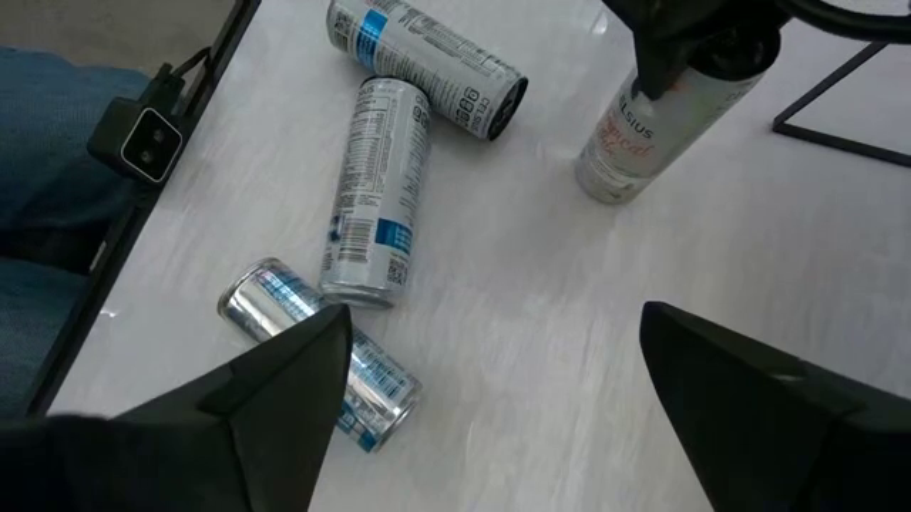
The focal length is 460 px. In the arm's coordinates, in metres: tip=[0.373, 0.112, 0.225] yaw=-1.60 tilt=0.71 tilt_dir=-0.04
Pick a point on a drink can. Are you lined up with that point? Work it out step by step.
Drink can: at (375, 211)
Where the gripper would land if lowered vertically: (461, 393)
Error right in the image ≈ -0.058 m
Error up in the image ≈ 0.110 m
Image right, in the arm's axes = (cos(yaw), sin(yaw)) = (cos(-1.60), sin(-1.60)) = (-0.029, -1.000)
Image up, in the arm's axes = (-sin(yaw), cos(yaw)) = (1.000, -0.029)
Move = error right × image right + error up × image up = -0.058 × (-0.029, -1.000) + 0.110 × (1.000, -0.029) = (0.112, 0.055) m
Target = tip + move = (0.373, 0.112) + (0.112, 0.055) = (0.485, 0.167) m
Distance to move = √(0.112² + 0.055²) = 0.125 m
Lined up (within 0.02 m)? 0.125 ≥ 0.02, so no
